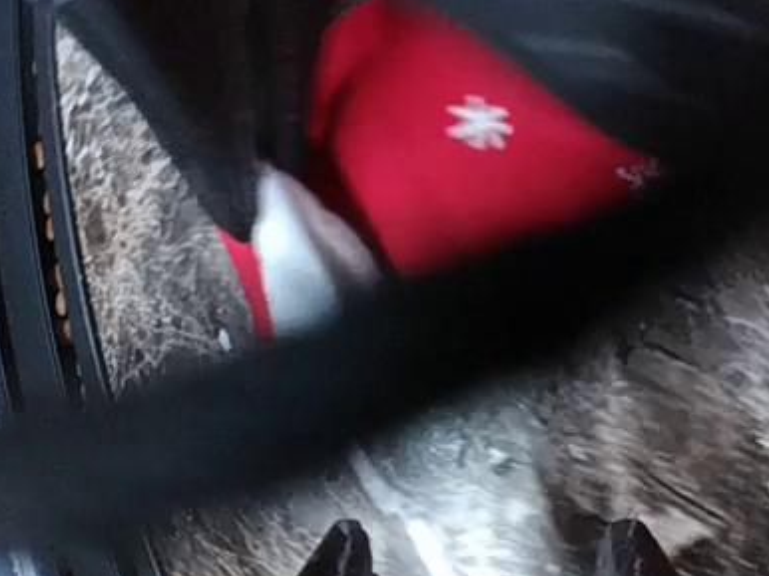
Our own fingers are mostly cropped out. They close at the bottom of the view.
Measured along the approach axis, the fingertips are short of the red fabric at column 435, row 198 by 7 cm.
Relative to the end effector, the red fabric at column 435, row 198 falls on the left.
